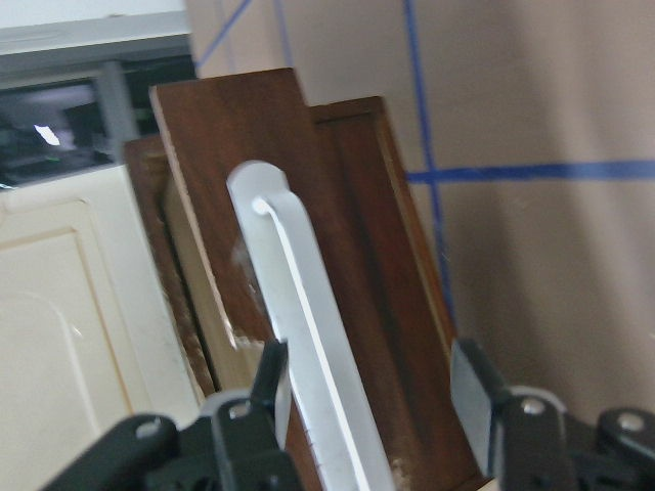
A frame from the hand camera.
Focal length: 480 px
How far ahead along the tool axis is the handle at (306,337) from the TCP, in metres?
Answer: 0.068 m
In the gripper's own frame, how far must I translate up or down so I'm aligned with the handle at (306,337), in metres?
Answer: 0.021 m down
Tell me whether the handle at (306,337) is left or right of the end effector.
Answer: left
